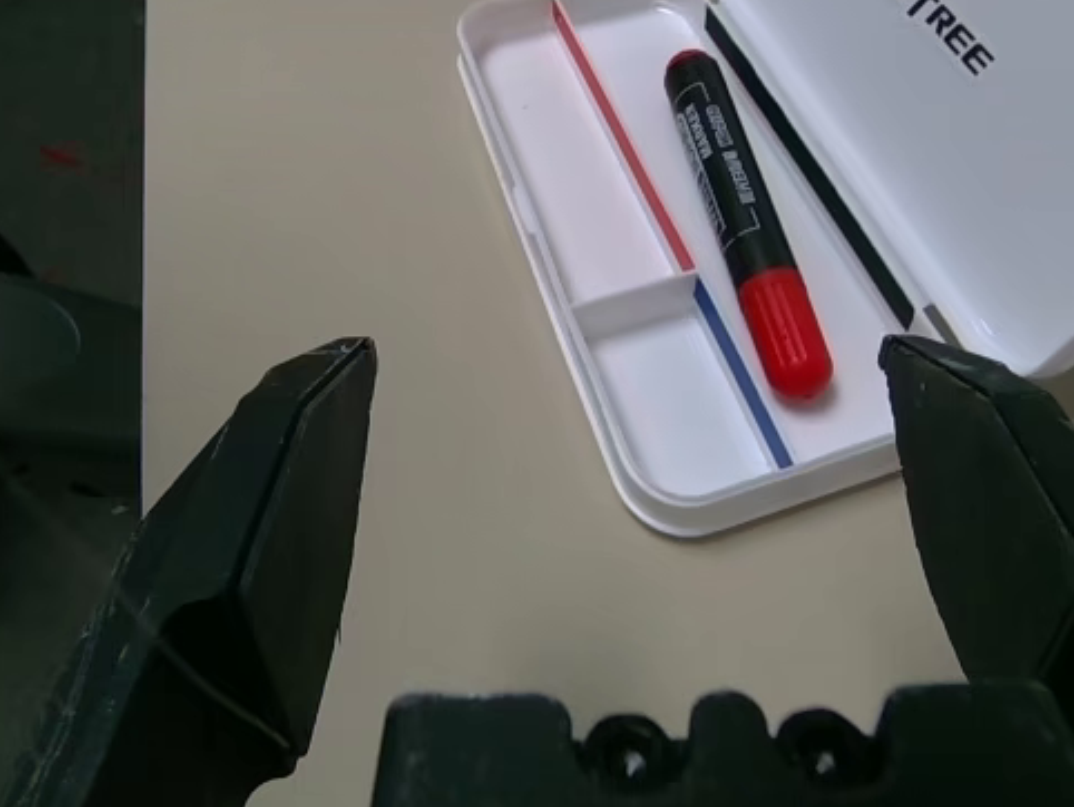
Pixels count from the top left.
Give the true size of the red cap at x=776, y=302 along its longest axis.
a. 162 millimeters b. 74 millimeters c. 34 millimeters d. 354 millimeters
c. 34 millimeters
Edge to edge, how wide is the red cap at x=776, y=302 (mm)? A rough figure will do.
15 millimeters
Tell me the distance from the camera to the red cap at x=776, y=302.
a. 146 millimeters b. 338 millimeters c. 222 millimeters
c. 222 millimeters
